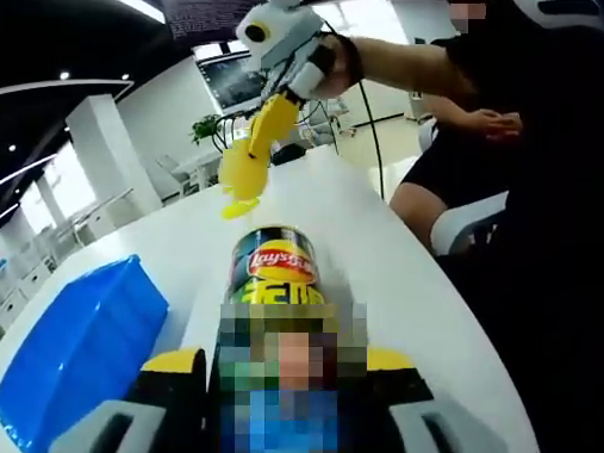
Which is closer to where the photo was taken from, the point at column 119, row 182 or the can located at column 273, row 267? can located at column 273, row 267
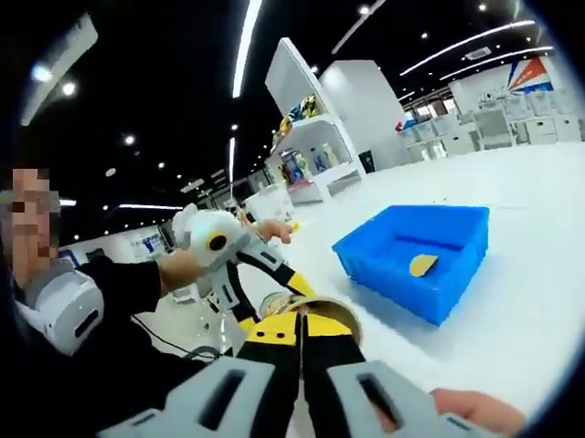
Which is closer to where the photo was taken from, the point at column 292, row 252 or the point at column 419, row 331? point at column 419, row 331
